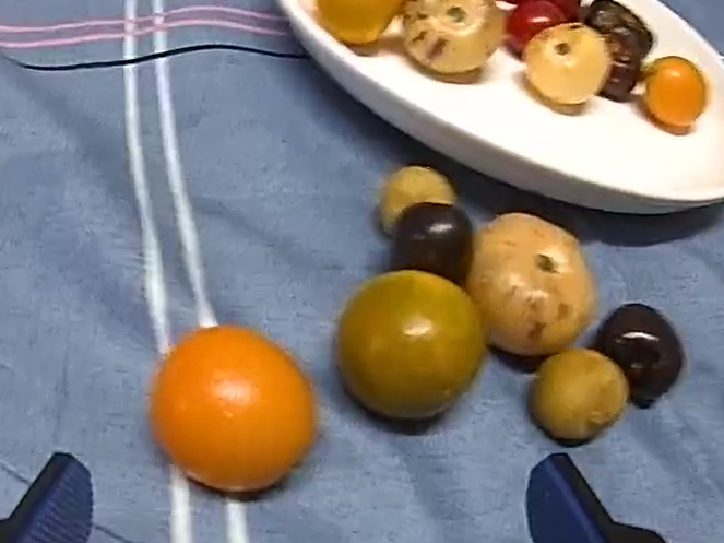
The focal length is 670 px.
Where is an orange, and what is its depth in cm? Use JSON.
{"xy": [234, 408], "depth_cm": 14.2}
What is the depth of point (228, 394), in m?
0.143
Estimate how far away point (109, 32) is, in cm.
27.9
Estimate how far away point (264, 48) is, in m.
0.281
